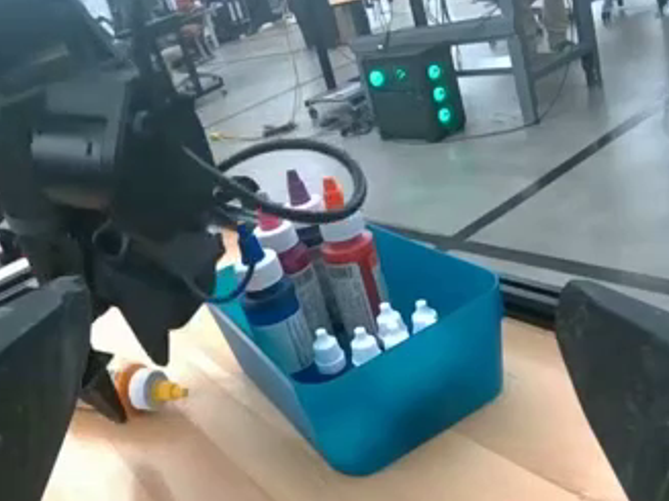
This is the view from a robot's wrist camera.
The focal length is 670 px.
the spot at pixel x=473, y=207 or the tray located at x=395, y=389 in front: The tray located at x=395, y=389.
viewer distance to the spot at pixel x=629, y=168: 8.1 feet.
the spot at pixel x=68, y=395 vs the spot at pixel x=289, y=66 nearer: The spot at pixel x=68, y=395.
